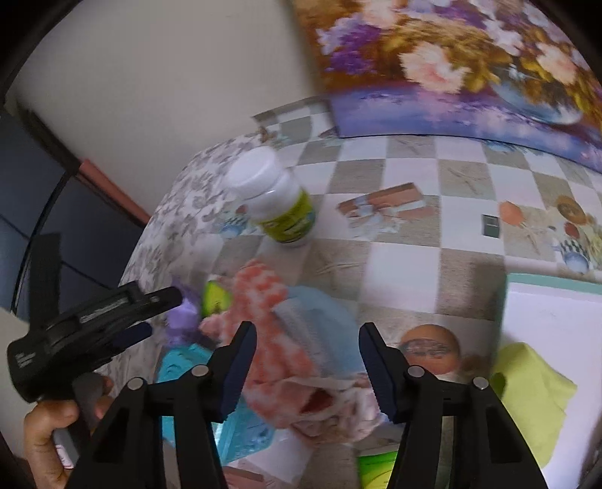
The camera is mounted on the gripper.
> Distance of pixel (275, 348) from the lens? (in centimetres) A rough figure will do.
14 cm.
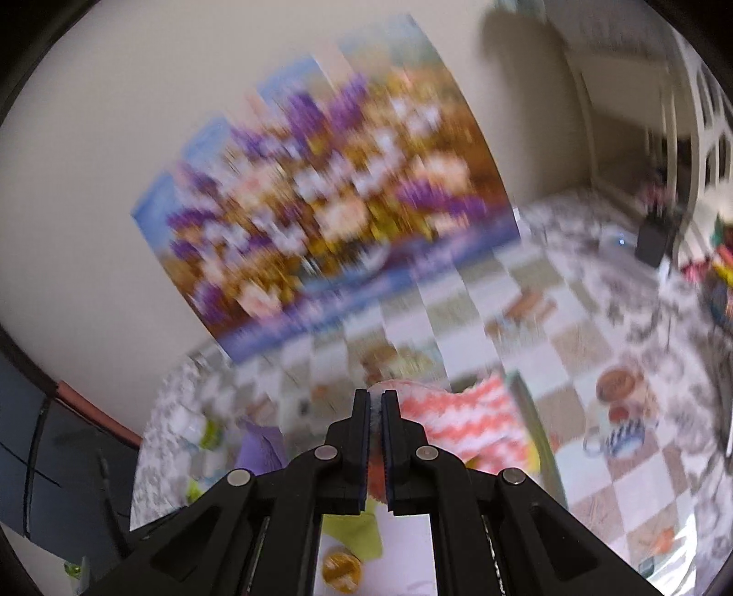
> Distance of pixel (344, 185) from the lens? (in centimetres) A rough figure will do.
36 cm.
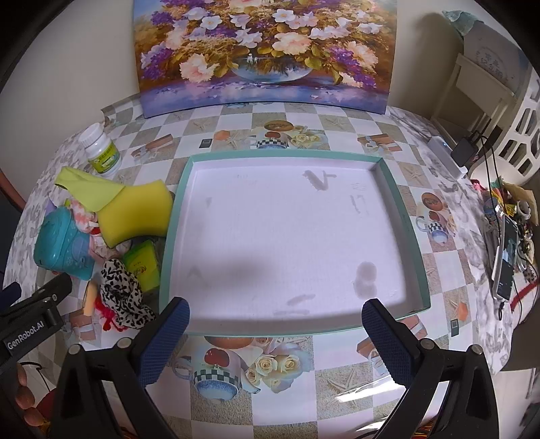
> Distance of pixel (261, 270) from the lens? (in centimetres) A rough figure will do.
23 cm.
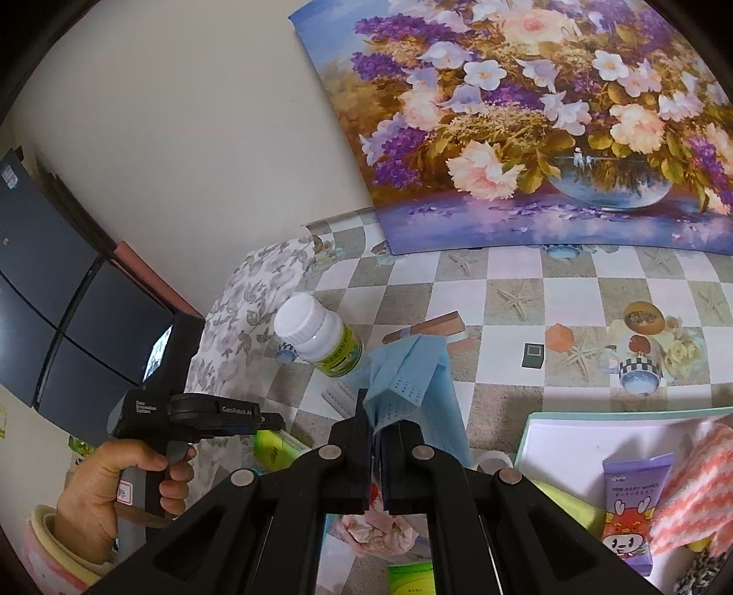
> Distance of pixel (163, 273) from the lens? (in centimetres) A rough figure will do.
110 cm.
